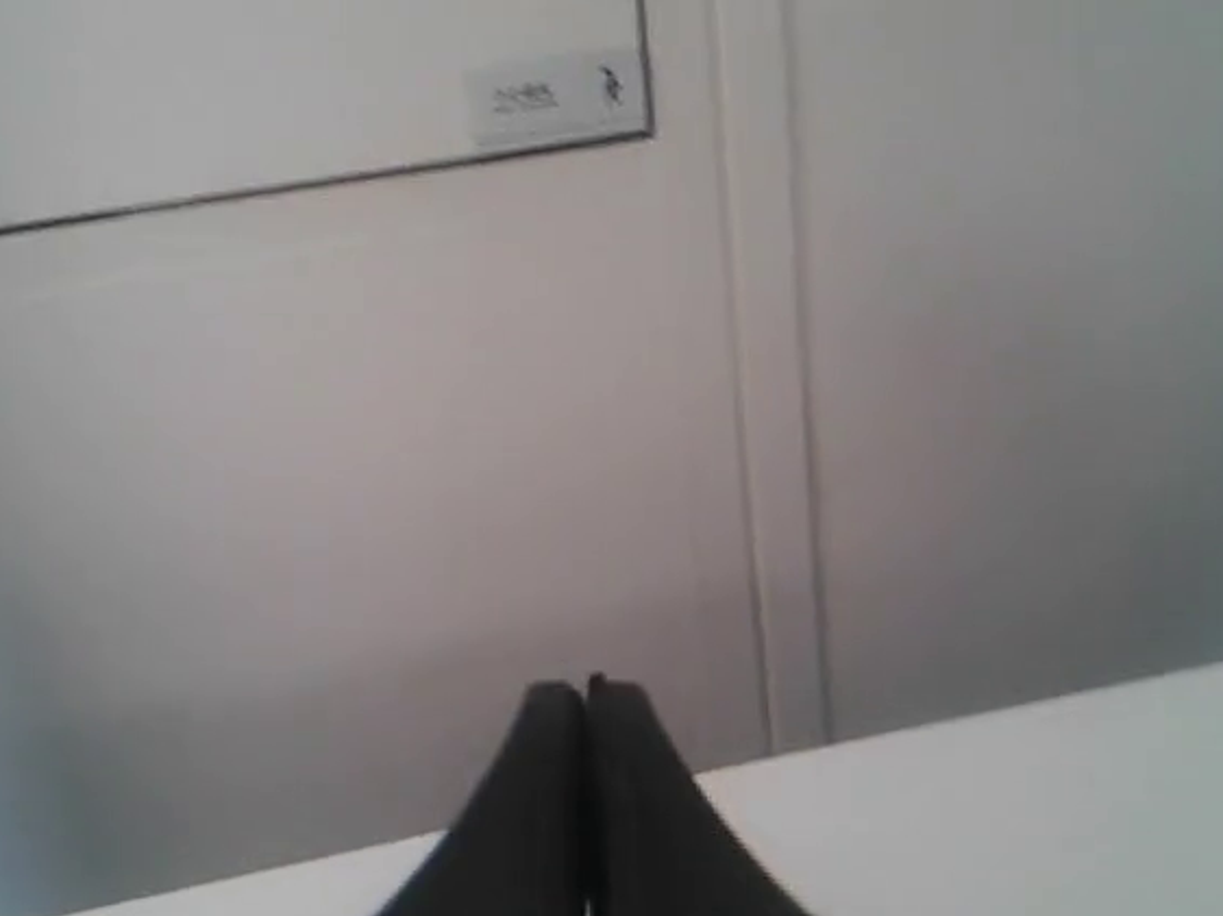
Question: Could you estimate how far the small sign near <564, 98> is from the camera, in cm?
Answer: 90.4

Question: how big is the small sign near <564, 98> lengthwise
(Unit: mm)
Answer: 147

